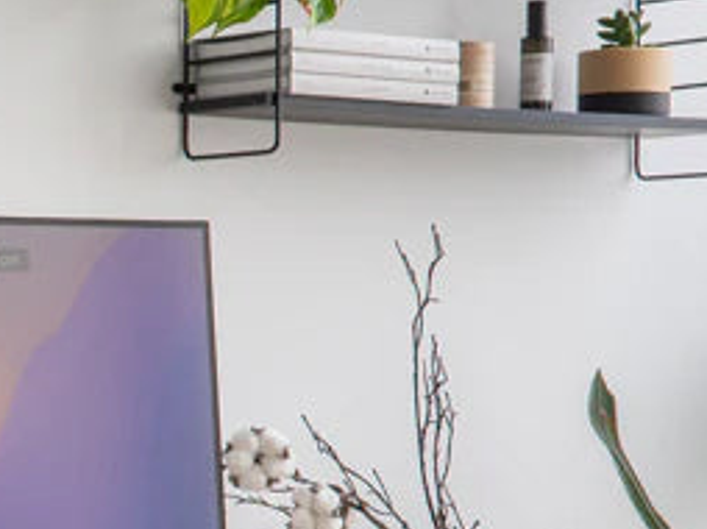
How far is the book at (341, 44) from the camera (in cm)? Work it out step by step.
Endpoints: (192, 44), (460, 47)
Actual size: about 28.9 cm
Size in pixels = sqrt((460 - 192)^2 + (47 - 44)^2) = 268 px
Focal length: about 2470 px
Distance from the camera = focal length * actual size / size in pixels = 2470 * 28.9 / 268 = 266.4 cm
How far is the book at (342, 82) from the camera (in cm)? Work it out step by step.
Endpoints: (197, 79), (457, 87)
Actual size: about 28.0 cm
Size in pixels = sqrt((457 - 197)^2 + (87 - 79)^2) = 260 px
Distance from the camera = focal length * actual size / size in pixels = 2470 * 28.0 / 260 = 266.0 cm
